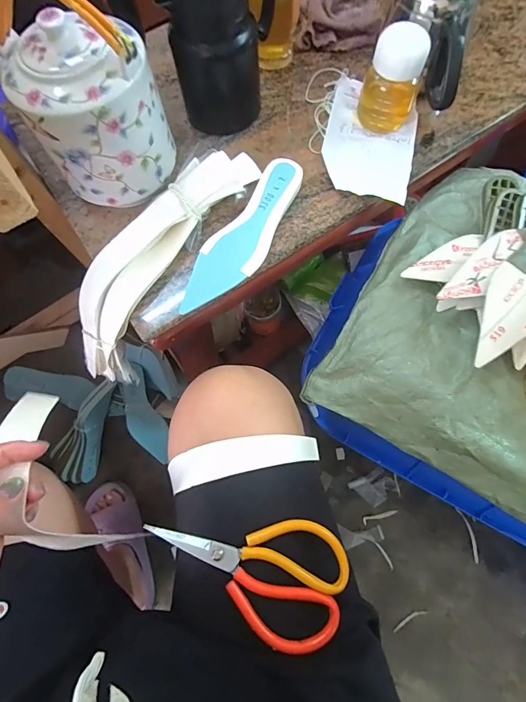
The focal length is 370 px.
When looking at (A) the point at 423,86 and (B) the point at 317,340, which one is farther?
(B) the point at 317,340

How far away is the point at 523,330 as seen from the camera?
0.448 metres

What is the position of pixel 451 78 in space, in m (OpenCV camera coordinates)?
(0.249, -0.359, 0.489)

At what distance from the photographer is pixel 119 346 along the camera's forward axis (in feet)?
1.592

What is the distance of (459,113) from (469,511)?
600 millimetres

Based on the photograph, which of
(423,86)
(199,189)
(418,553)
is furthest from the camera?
(418,553)

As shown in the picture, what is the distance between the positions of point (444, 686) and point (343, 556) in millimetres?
604

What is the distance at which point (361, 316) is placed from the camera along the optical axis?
54.3 cm

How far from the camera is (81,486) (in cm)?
84.1

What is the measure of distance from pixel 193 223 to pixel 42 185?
0.764 feet

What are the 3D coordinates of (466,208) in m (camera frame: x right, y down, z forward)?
(0.316, -0.221, 0.574)

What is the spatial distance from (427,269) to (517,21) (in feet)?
1.545

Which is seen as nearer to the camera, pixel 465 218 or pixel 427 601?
pixel 465 218

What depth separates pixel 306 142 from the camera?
0.544 m

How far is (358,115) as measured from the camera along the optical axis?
1.777 feet

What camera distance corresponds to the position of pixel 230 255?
474 millimetres

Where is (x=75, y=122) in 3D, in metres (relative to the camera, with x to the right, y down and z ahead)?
(-0.192, -0.233, 0.378)

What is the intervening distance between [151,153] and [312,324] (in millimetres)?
514

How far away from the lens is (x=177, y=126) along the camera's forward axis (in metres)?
0.559

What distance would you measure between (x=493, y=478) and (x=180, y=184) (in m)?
0.552

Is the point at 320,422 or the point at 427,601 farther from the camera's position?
the point at 427,601

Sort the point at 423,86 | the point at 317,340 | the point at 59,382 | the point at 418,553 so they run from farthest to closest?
1. the point at 59,382
2. the point at 418,553
3. the point at 317,340
4. the point at 423,86

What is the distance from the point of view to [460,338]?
50.4cm
